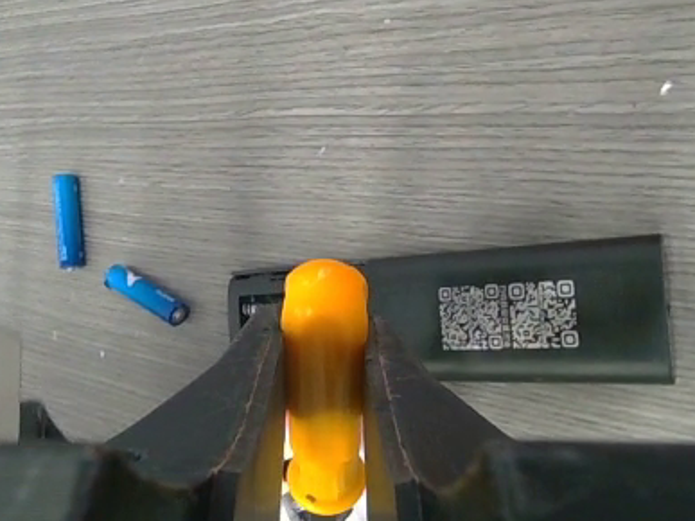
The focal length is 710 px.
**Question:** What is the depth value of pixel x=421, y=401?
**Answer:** 96mm.

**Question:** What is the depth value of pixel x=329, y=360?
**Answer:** 125mm.

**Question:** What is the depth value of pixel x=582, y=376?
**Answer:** 191mm.

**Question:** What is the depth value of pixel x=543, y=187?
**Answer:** 210mm.

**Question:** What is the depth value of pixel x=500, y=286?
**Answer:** 202mm.

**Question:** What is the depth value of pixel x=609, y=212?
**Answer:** 200mm.

